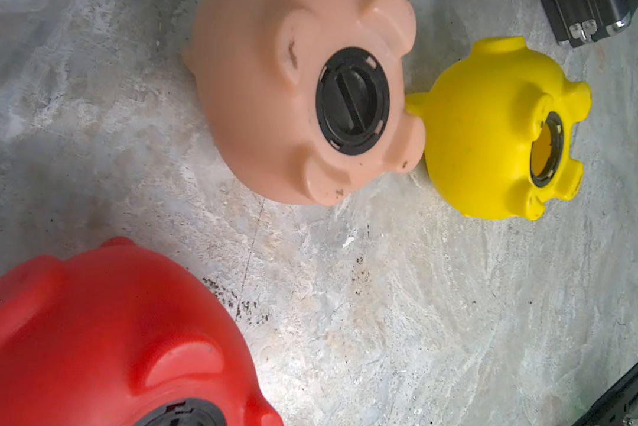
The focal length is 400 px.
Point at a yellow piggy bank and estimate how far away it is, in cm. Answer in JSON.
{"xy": [501, 108], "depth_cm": 25.1}
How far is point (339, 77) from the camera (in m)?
0.18
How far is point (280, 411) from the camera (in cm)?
27.4
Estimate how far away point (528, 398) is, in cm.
43.2
